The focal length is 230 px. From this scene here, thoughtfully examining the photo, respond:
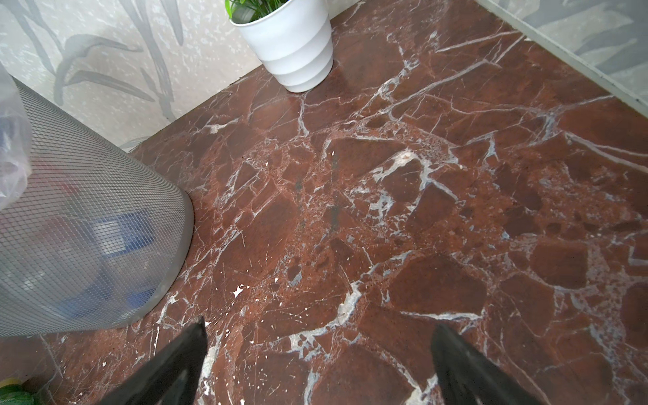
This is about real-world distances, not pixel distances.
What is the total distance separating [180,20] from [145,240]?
0.360m

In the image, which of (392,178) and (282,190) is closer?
(392,178)

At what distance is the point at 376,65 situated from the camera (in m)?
0.326

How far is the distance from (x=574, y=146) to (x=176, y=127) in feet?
1.985

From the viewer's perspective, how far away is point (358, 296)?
8.39 inches

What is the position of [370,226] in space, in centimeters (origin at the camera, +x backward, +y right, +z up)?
(-23.6, 5.6, -2.2)

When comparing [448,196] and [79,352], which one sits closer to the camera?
[448,196]

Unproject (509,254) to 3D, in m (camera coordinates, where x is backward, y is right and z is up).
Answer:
(-0.182, 0.156, -0.038)

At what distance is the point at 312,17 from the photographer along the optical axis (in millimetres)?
279

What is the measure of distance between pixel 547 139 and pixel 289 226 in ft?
0.864

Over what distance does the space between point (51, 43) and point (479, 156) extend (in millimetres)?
657

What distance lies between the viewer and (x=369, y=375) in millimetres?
186

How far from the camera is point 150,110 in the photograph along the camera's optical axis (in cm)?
49.9

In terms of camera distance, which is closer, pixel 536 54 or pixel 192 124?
pixel 536 54

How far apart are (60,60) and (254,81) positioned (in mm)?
335

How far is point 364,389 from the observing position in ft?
0.602

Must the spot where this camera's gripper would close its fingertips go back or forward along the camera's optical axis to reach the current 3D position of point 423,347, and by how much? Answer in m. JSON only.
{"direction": "forward", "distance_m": 0.086}

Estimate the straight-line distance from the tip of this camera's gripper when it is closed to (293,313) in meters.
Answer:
0.148

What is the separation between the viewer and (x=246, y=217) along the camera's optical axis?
30.6 centimetres

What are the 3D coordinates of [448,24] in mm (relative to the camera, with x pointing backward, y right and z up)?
(-303, 177, 224)

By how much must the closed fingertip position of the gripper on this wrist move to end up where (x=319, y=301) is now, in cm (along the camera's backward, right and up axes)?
(-13.1, 0.5, -4.0)

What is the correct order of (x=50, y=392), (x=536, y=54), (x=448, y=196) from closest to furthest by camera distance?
(x=448, y=196), (x=536, y=54), (x=50, y=392)

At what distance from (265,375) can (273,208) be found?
0.551 ft

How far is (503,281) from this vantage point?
17.7 cm

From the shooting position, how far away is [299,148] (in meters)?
0.319

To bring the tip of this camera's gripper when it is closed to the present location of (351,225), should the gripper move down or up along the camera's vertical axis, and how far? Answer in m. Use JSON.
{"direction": "up", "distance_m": 0.029}

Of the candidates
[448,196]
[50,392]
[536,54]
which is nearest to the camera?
[448,196]
